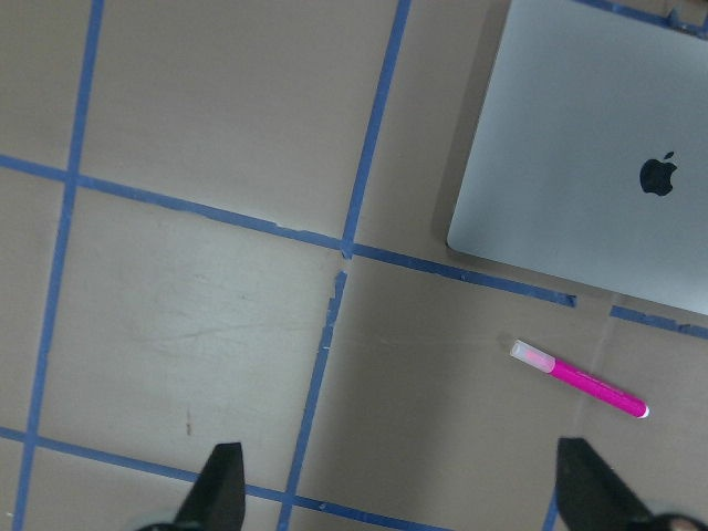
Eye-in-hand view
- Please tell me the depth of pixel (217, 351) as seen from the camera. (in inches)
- 18 in, roughly.
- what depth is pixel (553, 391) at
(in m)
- Pixel (553, 391) sits about 0.46 m away.
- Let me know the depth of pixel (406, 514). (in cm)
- 48 cm or so.
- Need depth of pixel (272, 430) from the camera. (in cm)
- Close to 47 cm.
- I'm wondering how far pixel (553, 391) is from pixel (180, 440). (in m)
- Close to 0.34 m.
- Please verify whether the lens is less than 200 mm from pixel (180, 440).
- Nope.
